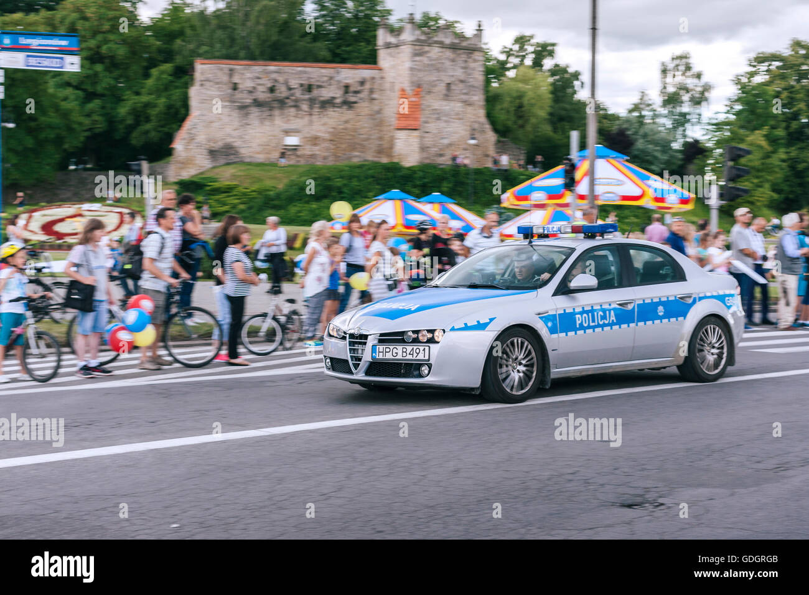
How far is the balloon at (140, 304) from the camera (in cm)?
1228.1
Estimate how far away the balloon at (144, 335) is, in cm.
1233.6
